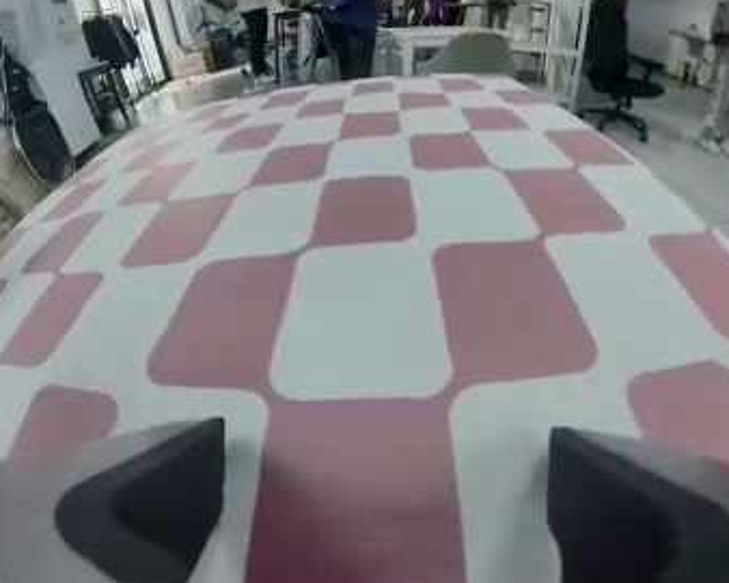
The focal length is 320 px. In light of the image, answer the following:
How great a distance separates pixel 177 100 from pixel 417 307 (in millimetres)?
5205

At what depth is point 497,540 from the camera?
0.079 m

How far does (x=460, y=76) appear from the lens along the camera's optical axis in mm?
464

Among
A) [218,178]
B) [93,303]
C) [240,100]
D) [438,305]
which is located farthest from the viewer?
[240,100]

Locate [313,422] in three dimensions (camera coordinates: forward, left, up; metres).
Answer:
(0.114, 0.019, -0.047)

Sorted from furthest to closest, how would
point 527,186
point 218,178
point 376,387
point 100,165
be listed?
point 100,165 > point 218,178 > point 527,186 > point 376,387

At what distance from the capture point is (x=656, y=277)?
0.448ft

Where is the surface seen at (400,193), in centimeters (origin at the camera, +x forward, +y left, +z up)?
(21.5, -2.4, 6.7)

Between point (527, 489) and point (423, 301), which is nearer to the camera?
point (527, 489)

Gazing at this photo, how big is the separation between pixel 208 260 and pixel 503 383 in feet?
0.566

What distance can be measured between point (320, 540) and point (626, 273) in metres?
0.182

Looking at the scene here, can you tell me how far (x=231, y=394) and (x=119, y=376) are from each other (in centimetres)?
6.4

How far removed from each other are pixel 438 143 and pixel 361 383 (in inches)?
9.19

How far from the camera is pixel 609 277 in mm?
142

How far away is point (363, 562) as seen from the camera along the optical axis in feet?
0.269

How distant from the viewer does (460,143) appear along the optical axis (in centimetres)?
26.5

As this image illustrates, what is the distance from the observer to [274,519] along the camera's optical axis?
9.1 cm

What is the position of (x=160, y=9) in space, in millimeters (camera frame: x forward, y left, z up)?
(4498, 4112, 5426)

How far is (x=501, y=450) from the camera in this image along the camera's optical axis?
98 mm

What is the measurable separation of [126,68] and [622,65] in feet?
20.584

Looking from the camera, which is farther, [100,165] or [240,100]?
[240,100]

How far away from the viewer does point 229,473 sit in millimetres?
103

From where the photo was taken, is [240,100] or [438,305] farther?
[240,100]
